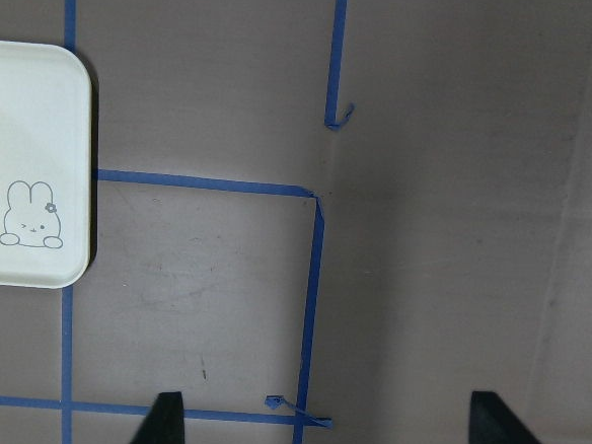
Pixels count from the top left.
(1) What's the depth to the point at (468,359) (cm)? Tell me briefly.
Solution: The depth of the point at (468,359) is 48.4 cm.
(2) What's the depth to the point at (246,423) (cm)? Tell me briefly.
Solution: The depth of the point at (246,423) is 48.7 cm.
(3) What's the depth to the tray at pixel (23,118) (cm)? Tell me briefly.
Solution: The depth of the tray at pixel (23,118) is 43.2 cm.
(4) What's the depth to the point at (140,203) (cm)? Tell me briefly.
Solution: The depth of the point at (140,203) is 44.9 cm.
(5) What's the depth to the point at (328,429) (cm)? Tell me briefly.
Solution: The depth of the point at (328,429) is 49.2 cm.
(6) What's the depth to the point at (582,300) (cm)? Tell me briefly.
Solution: The depth of the point at (582,300) is 47.9 cm.
